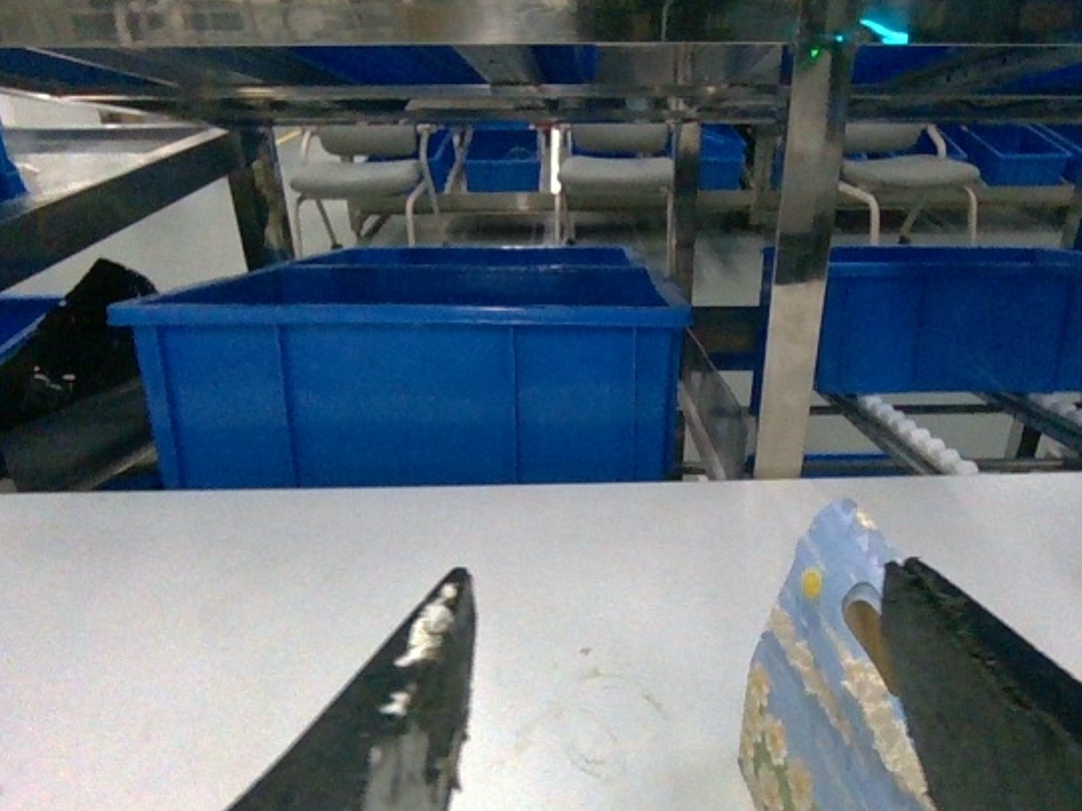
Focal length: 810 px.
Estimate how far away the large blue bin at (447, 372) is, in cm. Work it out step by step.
True size: about 44.0 cm
Endpoints: (144, 378), (679, 369)
Size in the image = sqrt((679 - 144)^2 + (378 - 369)^2) = 535 px
Depth = focal length * true size / size in the image = 810 * 44.0 / 535 = 66.6 cm
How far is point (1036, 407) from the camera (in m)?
1.04
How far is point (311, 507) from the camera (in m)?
0.60
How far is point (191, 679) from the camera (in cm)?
44.8
